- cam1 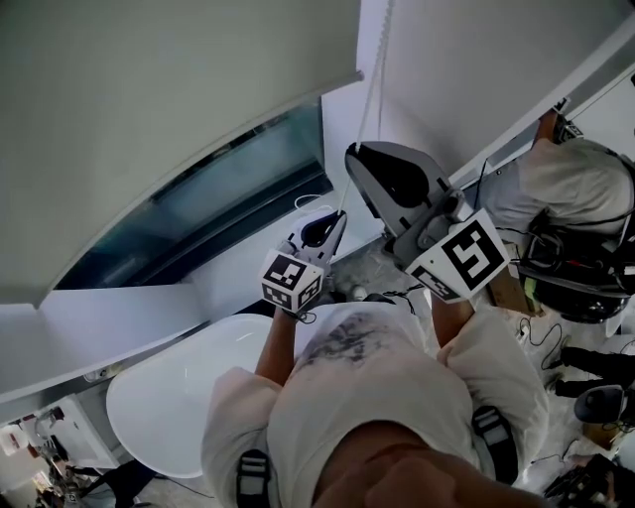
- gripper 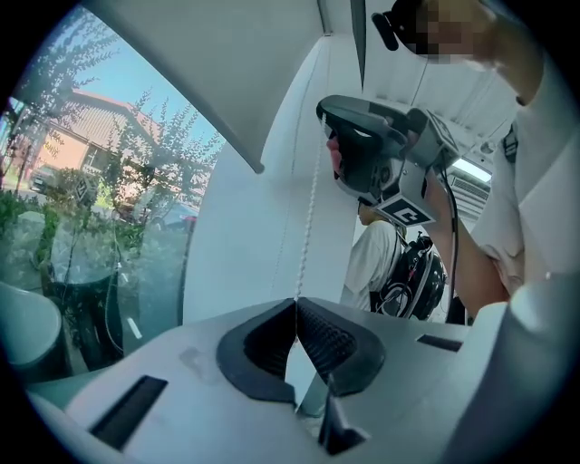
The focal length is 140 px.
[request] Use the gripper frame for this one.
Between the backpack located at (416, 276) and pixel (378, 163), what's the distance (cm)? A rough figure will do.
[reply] 59 cm
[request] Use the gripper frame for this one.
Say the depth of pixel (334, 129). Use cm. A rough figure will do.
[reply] 15 cm
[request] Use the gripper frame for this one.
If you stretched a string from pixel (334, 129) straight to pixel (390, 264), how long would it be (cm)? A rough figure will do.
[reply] 61 cm
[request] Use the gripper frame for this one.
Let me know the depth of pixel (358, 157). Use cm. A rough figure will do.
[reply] 15 cm
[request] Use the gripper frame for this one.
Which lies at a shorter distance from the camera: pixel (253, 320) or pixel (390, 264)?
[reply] Pixel (253, 320)
